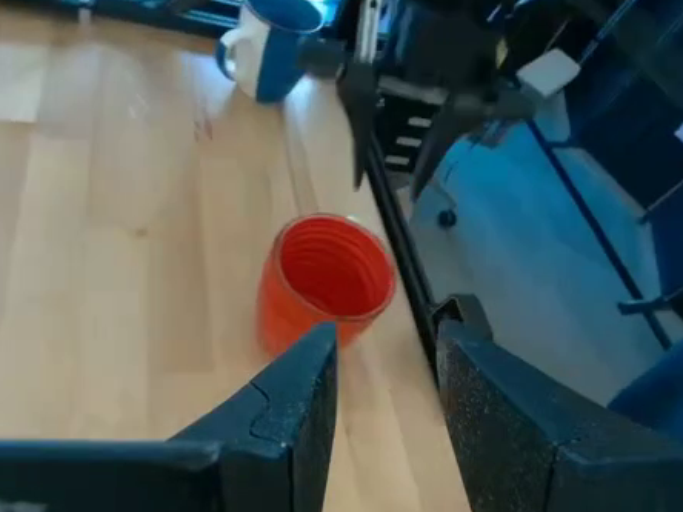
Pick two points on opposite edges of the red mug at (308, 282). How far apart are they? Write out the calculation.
Actual span ≈ 9.6 cm
Edge pixels: (259, 290), (395, 270)
Apparent span = √((395 - 259)² + (290 - 270)²) = 137 px
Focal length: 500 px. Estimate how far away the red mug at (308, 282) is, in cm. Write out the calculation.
Distance = focal length × actual span / apparent span = 500 × 9.6 / 137 = 35.0 cm
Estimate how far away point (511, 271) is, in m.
1.904
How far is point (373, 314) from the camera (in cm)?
32.5
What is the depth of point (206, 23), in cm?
60.3
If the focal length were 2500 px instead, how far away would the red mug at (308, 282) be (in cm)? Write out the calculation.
Distance = focal length × actual span / apparent span = 2500 × 9.6 / 137 = 175.2 cm
